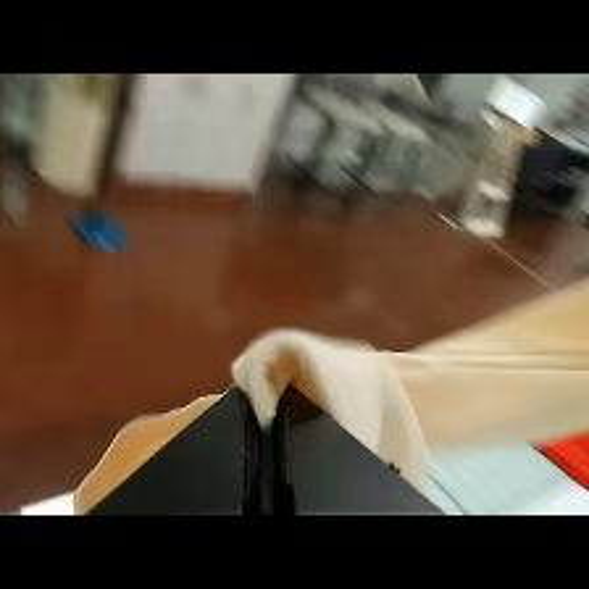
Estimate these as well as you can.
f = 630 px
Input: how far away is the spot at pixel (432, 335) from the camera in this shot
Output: 3.21 m or so.
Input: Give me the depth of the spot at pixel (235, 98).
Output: I'd say 3.53 m.
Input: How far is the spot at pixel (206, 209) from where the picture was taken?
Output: Close to 3.55 m.
